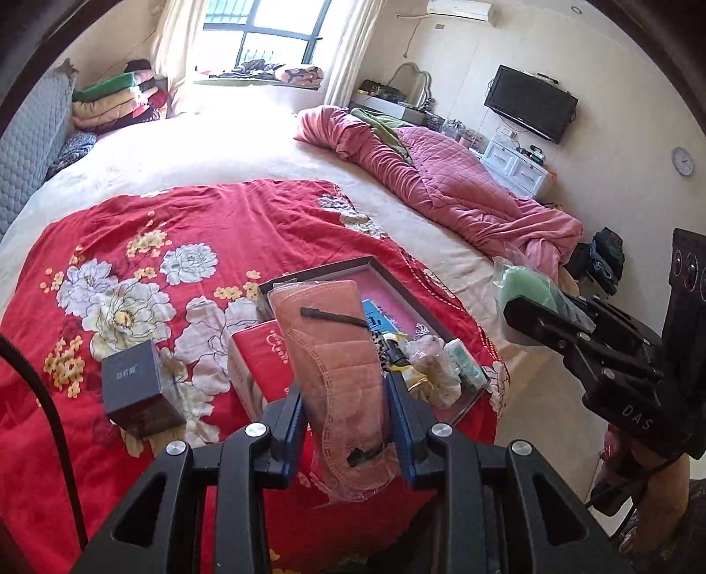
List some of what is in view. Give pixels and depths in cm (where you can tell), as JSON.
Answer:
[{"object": "wall TV", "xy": [530, 104]}, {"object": "green bag", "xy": [525, 287], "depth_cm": 13.0}, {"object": "rumpled pink quilt", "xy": [450, 190], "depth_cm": 75.9}, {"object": "clear bag", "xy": [336, 362]}, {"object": "open pink-lined tray", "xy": [388, 283], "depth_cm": 47.8}, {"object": "dark cube box", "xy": [137, 384], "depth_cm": 19.6}]

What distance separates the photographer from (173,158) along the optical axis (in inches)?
26.18

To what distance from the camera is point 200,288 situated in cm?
37.0

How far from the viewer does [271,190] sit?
0.601 m

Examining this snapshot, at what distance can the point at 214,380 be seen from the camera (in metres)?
0.283

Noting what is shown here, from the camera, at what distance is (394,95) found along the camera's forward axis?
8.187ft

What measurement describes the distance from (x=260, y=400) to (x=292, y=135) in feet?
4.105

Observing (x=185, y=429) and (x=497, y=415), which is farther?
(x=497, y=415)

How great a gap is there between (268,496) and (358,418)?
0.212m

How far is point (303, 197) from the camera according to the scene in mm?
637

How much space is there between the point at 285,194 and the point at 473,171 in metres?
0.730

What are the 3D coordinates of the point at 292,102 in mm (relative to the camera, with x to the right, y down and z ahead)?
(-625, -2234, 2264)

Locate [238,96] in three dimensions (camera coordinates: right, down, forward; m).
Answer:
(-1.114, -2.112, 1.904)

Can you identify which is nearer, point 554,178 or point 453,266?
point 453,266

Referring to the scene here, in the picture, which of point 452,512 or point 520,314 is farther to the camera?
point 520,314

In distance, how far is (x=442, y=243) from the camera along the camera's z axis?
2.246 ft

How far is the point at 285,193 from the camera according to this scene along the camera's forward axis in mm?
623

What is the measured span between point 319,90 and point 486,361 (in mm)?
3219
